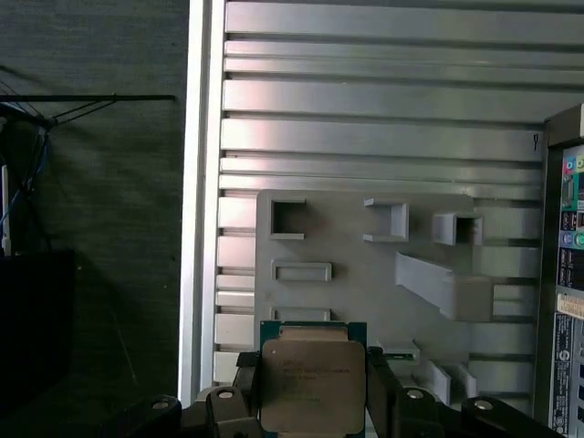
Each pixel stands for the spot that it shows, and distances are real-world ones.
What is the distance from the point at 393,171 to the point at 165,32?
1.174 metres

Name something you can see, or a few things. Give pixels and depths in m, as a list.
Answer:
- gray plastic tray (366, 274): 0.363 m
- cpu (314, 380): 0.148 m

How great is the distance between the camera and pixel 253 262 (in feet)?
1.217

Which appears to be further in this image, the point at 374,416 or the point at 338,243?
the point at 338,243

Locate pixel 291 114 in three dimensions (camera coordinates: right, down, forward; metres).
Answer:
(0.001, -0.110, 0.370)

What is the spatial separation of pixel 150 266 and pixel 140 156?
377 mm

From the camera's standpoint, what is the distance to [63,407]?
4.059 ft

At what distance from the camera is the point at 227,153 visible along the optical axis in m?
0.375

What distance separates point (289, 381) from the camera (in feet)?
0.486

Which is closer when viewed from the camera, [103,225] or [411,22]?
[411,22]

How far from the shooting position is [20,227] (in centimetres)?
120.6

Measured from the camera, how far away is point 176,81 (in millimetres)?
1226

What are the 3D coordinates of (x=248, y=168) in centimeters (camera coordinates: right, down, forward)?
(-4.2, -5.6, 37.0)

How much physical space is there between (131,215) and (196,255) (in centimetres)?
96.7

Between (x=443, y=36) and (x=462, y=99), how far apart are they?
6.6cm

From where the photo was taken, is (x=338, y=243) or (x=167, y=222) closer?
(x=338, y=243)

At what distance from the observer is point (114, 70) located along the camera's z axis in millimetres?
1231

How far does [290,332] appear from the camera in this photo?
0.522 ft
